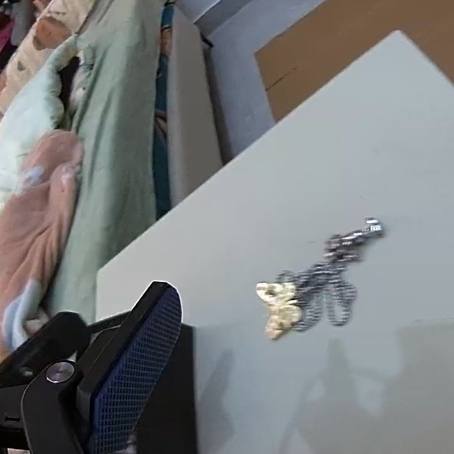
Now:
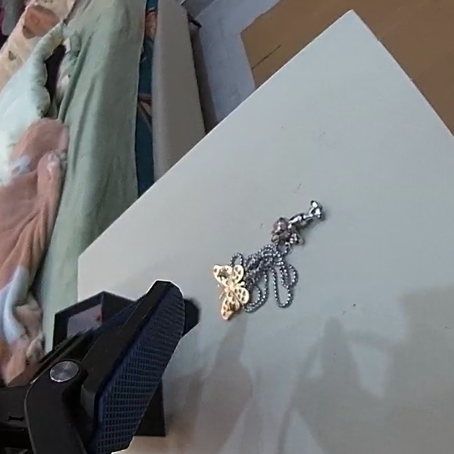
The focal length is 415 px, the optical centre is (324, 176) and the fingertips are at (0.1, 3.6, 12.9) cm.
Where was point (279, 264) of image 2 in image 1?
[334, 281]
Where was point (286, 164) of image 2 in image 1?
[337, 181]
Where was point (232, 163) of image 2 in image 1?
[274, 179]
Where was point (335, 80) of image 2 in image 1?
[386, 98]
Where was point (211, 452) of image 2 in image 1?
out of view
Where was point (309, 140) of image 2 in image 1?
[361, 157]
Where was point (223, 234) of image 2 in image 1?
[271, 250]
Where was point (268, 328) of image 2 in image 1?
[322, 348]
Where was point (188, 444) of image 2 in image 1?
out of view
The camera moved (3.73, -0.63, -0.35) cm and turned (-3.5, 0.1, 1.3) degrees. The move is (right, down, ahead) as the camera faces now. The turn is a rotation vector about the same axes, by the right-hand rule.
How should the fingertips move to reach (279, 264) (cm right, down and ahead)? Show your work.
Same point in image 1: (334, 281)
Lens distortion: small
With the camera's turn undone = (334, 281) rotated by (3.5, -0.1, -1.3) degrees = (335, 254)
Shift in x = 335 - 279 = 56 px
Pixels from centre = 335 - 324 = 11 px
Depth = (focal length * move right - pixels from centre * move ahead) / shift = (415 * 3.73 - 11 * (-0.35)) / 56 = (1547.95 - (-3.85)) / 56 = 1551.8 / 56 = 27.7 cm
Right of the camera: about -3.1 cm
Down from the camera: about 6.0 cm
Offset = (right, down, depth) - fingertips = (-3.1, 6.0, 27.7) - (0.1, 3.6, 12.9) = (-3.2, 2.4, 14.8) cm
If I closed now, would that point be between the fingertips? no
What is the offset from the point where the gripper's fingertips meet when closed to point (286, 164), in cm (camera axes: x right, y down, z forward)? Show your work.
Same point in image 1: (337, 181)
Lens distortion: small
With the camera's turn undone = (337, 181) rotated by (3.5, -0.1, -1.3) degrees = (336, 155)
Shift in x = 336 - 286 = 50 px
Pixels from centre = 336 - 324 = 12 px
Depth = (focal length * move right - pixels from centre * move ahead) / shift = (415 * 3.73 - 12 * (-0.35)) / 50 = (1547.95 - (-4.2)) / 50 = 1552.15 / 50 = 31.0 cm
Right of the camera = (x - centre x) * depth / focal length = (286 - 324) * 31.0 / 415 = -2.8 cm
Down from the camera = (y - centre y) * depth / focal length = (164 - 176) * 31.0 / 415 = -0.9 cm
Offset = (right, down, depth) - fingertips = (-2.8, -0.9, 31.0) - (0.1, 3.6, 12.9) = (-2.9, -4.5, 18.1) cm
If I closed now, would that point be between the fingertips? no
